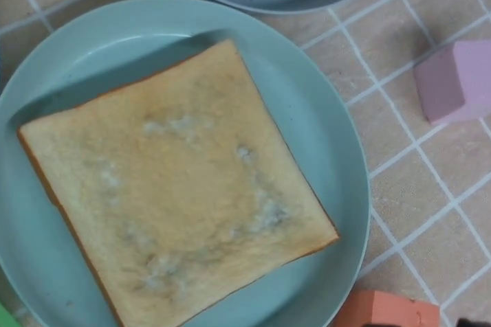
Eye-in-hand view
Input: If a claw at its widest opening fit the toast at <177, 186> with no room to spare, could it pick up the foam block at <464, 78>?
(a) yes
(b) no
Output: a
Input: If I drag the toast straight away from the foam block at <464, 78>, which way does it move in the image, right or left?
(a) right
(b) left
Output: b
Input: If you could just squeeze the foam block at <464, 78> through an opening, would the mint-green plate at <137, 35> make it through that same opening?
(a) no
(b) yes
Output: a
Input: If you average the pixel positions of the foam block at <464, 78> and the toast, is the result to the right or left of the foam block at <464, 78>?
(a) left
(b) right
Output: a
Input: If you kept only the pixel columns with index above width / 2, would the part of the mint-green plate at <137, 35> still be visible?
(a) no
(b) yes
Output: a
